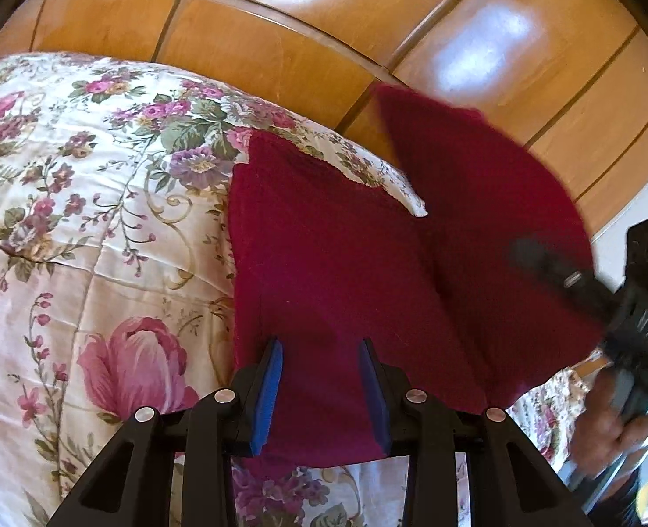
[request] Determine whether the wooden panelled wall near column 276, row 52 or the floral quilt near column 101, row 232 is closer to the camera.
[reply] floral quilt
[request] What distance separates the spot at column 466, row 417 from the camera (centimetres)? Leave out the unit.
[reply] 6.7
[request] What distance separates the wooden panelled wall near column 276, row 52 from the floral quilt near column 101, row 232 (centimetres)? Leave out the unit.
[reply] 42.6
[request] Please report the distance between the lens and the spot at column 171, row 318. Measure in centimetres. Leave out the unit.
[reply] 12.9
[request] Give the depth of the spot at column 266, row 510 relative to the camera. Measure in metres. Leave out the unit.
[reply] 0.091
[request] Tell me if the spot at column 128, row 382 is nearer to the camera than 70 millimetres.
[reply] nope
